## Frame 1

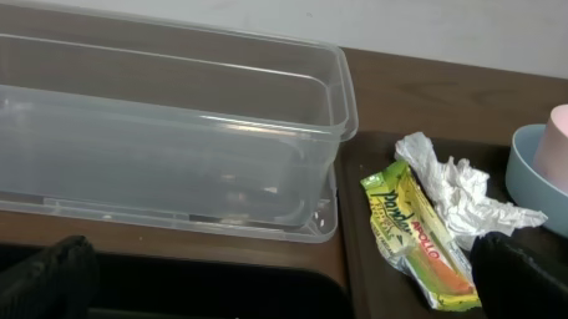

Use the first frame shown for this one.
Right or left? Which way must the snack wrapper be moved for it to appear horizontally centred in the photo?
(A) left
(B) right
A
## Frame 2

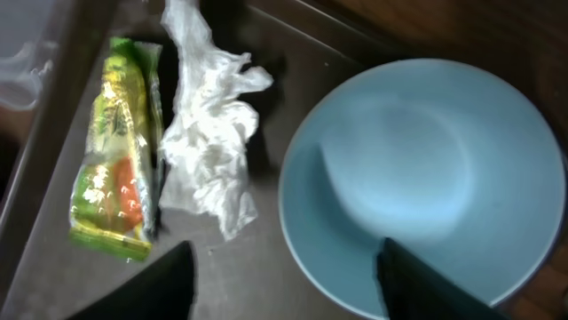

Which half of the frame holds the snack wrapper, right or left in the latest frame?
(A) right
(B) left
B
